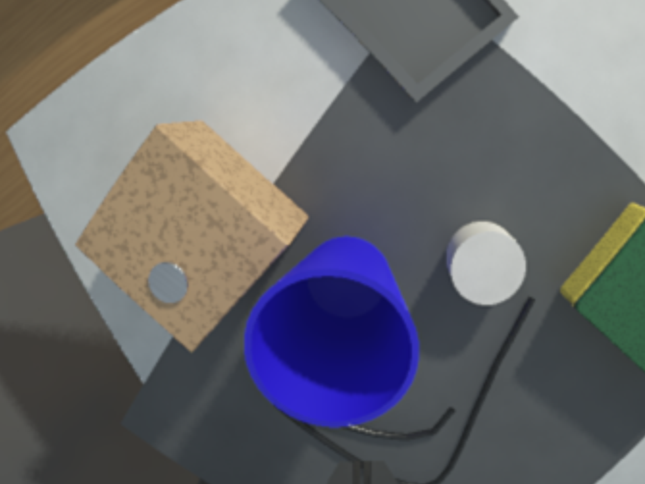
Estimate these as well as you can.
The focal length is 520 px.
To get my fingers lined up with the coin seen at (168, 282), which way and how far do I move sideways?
Left: 9.4 cm.
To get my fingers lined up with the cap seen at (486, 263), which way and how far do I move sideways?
Right: 6.9 cm.
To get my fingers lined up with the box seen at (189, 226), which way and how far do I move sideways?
Left: 8.1 cm.
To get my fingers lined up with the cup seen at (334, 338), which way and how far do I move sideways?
Left: 1.4 cm.
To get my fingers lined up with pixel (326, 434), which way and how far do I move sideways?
Left: 2.2 cm.
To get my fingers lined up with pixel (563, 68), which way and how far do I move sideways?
Right: 11.6 cm.
